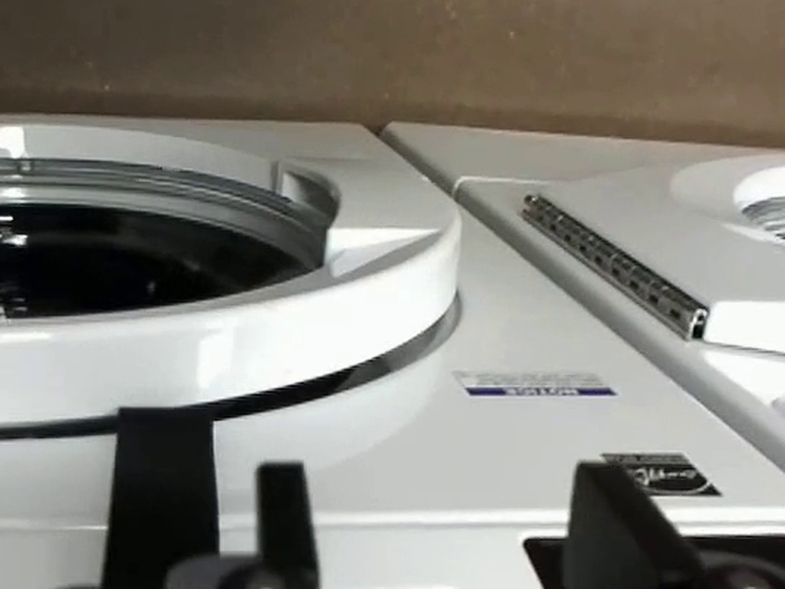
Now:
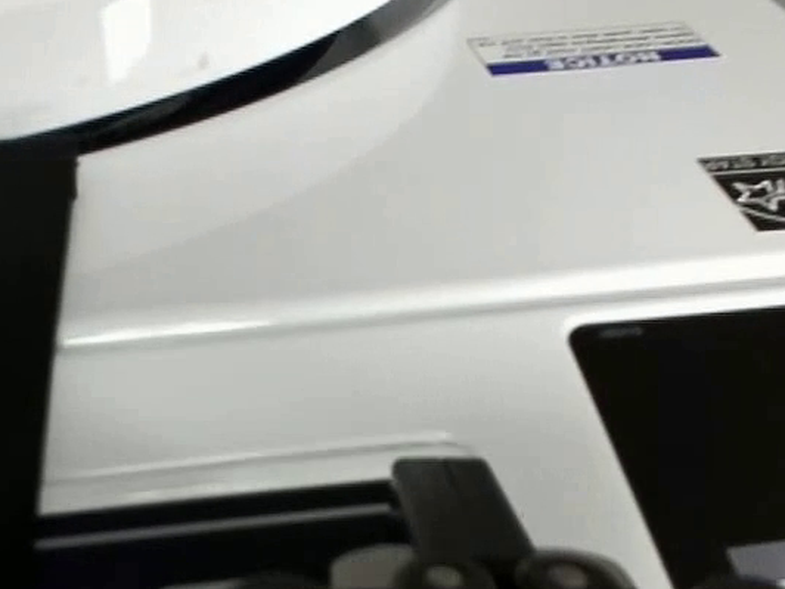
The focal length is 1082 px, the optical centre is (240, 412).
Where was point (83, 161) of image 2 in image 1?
[215, 424]
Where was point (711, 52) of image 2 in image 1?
[611, 392]
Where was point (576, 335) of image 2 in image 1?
[527, 542]
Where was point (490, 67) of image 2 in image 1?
[468, 389]
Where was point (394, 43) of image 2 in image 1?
[401, 371]
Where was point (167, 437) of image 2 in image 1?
hidden
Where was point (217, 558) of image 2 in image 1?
out of view
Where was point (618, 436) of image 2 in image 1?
out of view
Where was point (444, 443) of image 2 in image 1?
out of view
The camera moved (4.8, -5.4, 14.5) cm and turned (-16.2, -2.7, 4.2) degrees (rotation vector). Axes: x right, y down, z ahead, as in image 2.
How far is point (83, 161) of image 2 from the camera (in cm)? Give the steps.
In image 1: (215, 424)
Lens distortion: small
Corrected for the turn = (215, 424) rotated by (16.2, 2.7, -4.2) degrees = (256, 111)
Disparity in x = 256 - 83 = 173 px
Pixels from centre = 256 - 240 = 16 px
Depth = (focal length × move right - pixels from centre × move ahead) / disparity = (1082 × 4.8 - 16 × 14.5) / 173 = (5193.6 - 232) / 173 = 4961.6 / 173 = 28.7 cm
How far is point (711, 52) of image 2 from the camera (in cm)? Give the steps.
In image 1: (611, 392)
Lens distortion: small
Corrected for the turn = (611, 392) rotated by (16.2, 2.7, -4.2) degrees = (676, 41)
Disparity in x = 676 - 711 = -35 px
Pixels from centre = 676 - 240 = 436 px
Depth = (focal length × move right - pixels from centre × move ahead) / disparity = (1082 × 4.8 - 436 × 14.5) / (-35) = (5193.6 - 6322) / (-35) = -1128.4 / (-35) = 32.2 cm
